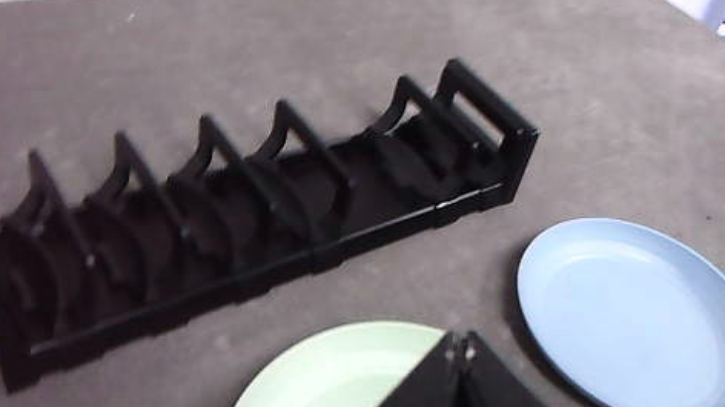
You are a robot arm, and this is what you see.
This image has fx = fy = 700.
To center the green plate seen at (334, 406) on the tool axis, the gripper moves 7.8 cm left and 19.2 cm down.
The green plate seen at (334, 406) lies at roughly 43.4 cm from the camera.
